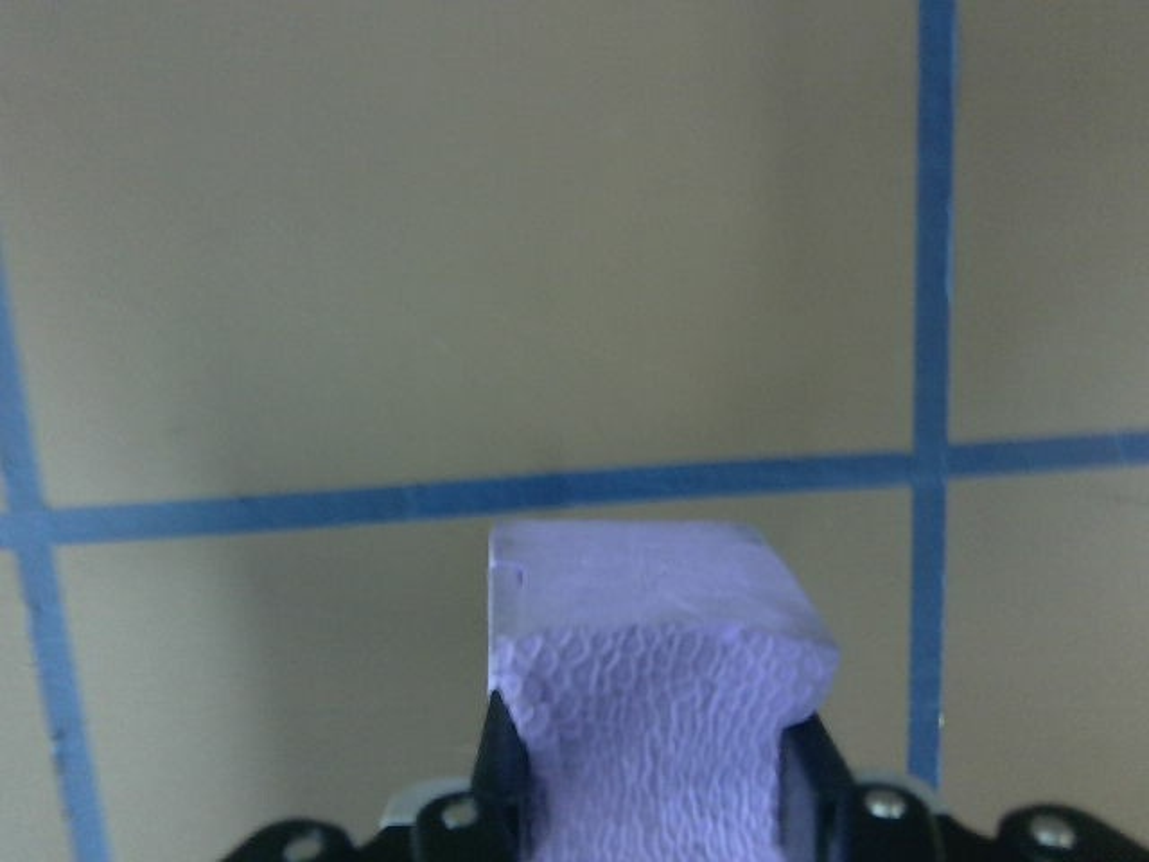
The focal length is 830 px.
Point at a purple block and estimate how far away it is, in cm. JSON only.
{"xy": [659, 650], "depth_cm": 13.2}
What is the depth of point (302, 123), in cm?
20.2
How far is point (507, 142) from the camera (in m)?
0.207
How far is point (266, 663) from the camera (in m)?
0.226
